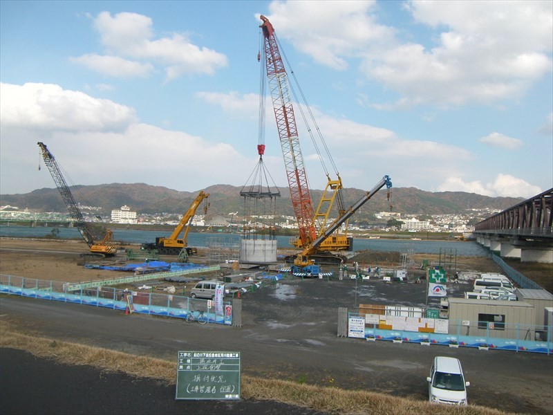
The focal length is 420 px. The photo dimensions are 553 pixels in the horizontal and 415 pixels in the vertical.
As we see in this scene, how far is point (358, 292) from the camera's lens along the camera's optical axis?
112 feet

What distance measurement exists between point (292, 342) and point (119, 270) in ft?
115

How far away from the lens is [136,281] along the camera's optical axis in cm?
3741

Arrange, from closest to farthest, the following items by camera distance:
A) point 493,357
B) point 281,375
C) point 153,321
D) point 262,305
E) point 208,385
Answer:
1. point 208,385
2. point 281,375
3. point 493,357
4. point 153,321
5. point 262,305

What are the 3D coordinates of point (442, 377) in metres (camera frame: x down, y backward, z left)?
(4.86, -11.91, -4.74)

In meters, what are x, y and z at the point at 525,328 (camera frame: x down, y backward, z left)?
(5.44, -18.66, -11.18)

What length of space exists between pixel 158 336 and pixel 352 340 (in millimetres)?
8802

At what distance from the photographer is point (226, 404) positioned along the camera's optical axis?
11.6 meters

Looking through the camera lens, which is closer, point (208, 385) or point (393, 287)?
point (208, 385)

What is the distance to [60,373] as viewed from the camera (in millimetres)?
13641

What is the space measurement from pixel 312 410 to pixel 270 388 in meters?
1.67

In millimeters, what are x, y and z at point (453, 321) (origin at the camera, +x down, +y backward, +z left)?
(5196, -18891, -8021)

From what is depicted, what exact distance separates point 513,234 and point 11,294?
69.8 meters

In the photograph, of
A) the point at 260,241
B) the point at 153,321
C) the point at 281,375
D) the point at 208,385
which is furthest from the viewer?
the point at 260,241

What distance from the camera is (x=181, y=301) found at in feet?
88.3

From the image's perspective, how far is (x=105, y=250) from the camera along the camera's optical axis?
217 ft

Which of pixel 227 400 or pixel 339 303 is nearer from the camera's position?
pixel 227 400

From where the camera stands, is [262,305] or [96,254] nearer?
[262,305]

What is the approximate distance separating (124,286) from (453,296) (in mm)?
26763

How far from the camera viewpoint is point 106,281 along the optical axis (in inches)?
1331

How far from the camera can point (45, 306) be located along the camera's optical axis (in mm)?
25281

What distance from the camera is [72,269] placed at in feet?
158

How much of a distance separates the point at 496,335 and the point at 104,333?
17.8 m
